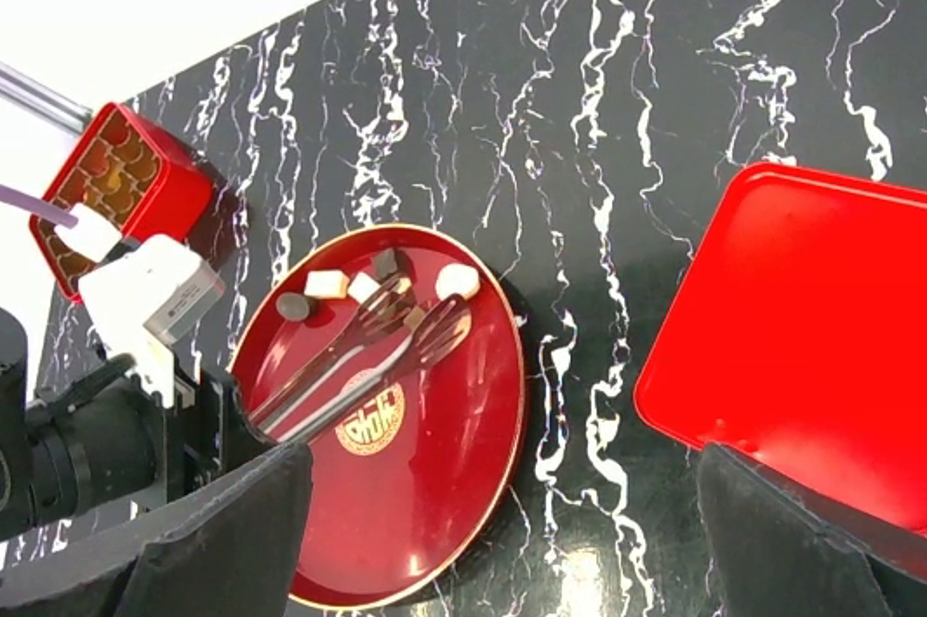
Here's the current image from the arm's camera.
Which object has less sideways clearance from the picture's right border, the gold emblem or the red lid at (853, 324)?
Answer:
The red lid
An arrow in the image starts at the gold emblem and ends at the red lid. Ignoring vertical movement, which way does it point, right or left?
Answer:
Right
